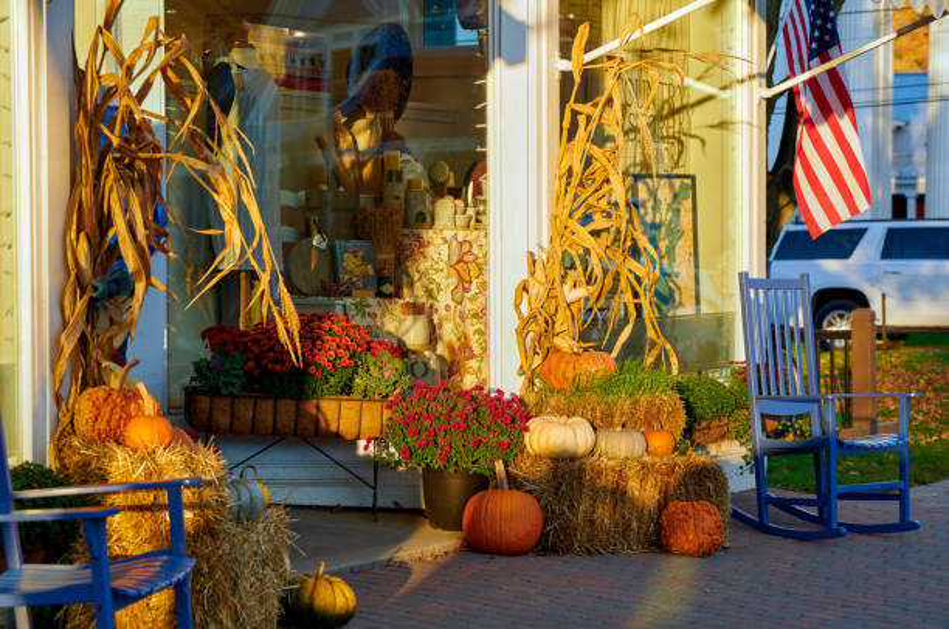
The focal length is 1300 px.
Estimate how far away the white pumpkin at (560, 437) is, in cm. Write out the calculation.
Edge pixels: (523, 437), (596, 437)
Physical span ≈ 35.2 cm
Span in the image = 596 - 523 = 73 px
Distance = focal length * physical span / span in the image = 1300 * 35.2 / 73 = 626.8 cm
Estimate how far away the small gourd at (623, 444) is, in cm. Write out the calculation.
Edge pixels: (595, 444), (647, 445)
Physical span ≈ 25.8 cm
Span in the image = sqrt((647 - 595)^2 + (445 - 444)^2) = 52 px
Distance = focal length * physical span / span in the image = 1300 * 25.8 / 52 = 645.0 cm
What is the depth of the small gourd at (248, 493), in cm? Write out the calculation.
Edge pixels: (249, 464), (249, 521)
Physical span ≈ 20.6 cm
Span in the image = 521 - 464 = 57 px
Distance = focal length * physical span / span in the image = 1300 * 20.6 / 57 = 469.8 cm
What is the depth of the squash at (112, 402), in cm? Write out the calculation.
Edge pixels: (76, 435), (146, 387)
Physical span ≈ 30.2 cm
Span in the image = sqrt((146 - 76)^2 + (435 - 387)^2) = 85 px
Distance = focal length * physical span / span in the image = 1300 * 30.2 / 85 = 461.9 cm
